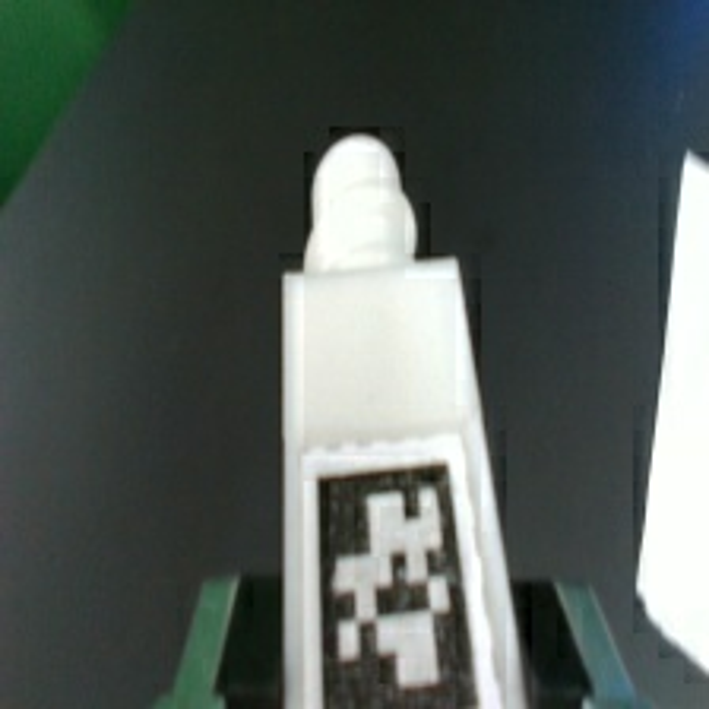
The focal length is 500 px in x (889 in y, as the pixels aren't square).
Prompt: Is the spot at pixel (273, 83) or the spot at pixel (555, 422) the nearer one? Answer in a sentence.
Response: The spot at pixel (555, 422) is closer.

Prompt: For this image, determine the depth of the spot at pixel (552, 545). Measure in meters. Tell me briefly.
Response: Roughly 0.187m.

Prompt: Distance from the spot at pixel (292, 232) to the spot at pixel (466, 245)? Measure in meters. Tell me briefly.
Response: approx 0.079m

